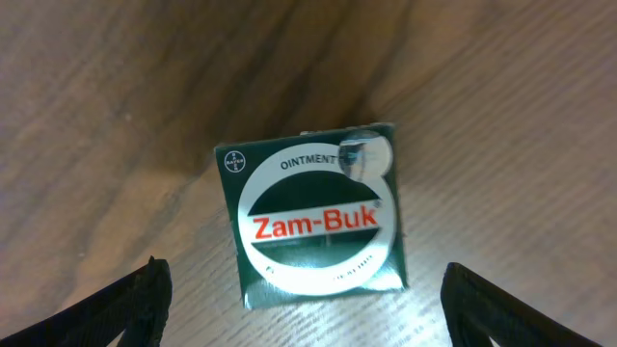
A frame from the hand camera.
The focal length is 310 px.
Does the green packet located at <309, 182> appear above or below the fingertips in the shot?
Above
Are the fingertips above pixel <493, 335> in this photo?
Yes
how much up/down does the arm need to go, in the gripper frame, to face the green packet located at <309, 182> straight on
Up by 2.3 centimeters
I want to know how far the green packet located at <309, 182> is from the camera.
10.9 centimeters
